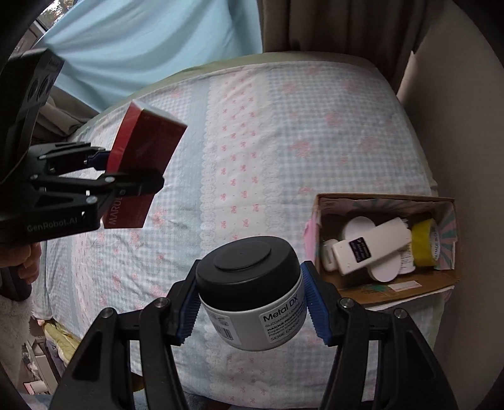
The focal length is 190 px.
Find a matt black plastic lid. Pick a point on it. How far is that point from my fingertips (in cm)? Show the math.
Where the fingertips would meet: pixel (254, 269), depth ~ 12.9 cm
Matt black plastic lid: pixel (245, 273), depth ~ 8.0 cm
Forward = object depth - fingertip depth = 8.0 - 12.9 = -4.9 cm
Right of the fingertips ~ -0.4 cm
Down from the fingertips ~ -1.2 cm
Straight-line distance = sqrt(forward**2 + right**2 + down**2) = sqrt((-4.9)**2 + (-0.4)**2 + (-1.2)**2) = 5.1 cm
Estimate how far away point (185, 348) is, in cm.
35.7
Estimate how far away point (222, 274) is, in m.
0.084
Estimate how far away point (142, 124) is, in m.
0.104
